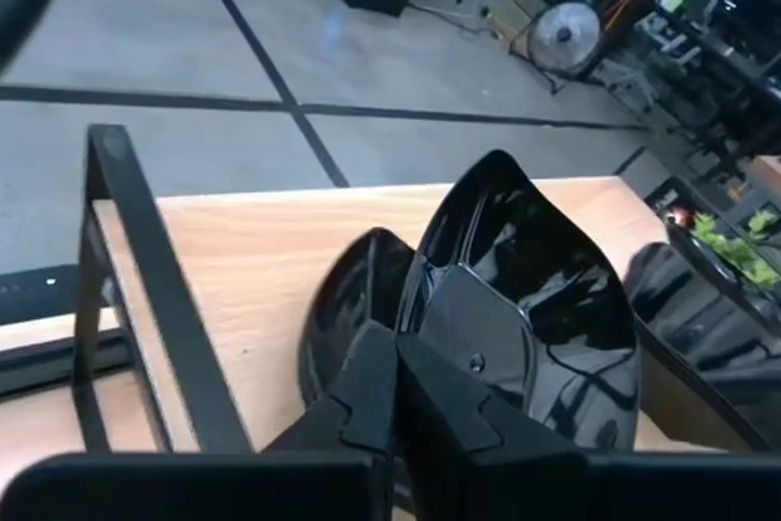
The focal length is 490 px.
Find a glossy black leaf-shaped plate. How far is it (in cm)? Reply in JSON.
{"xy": [515, 305], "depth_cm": 14.1}
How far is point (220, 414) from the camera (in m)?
0.111
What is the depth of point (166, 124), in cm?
167.4
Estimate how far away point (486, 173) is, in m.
0.136
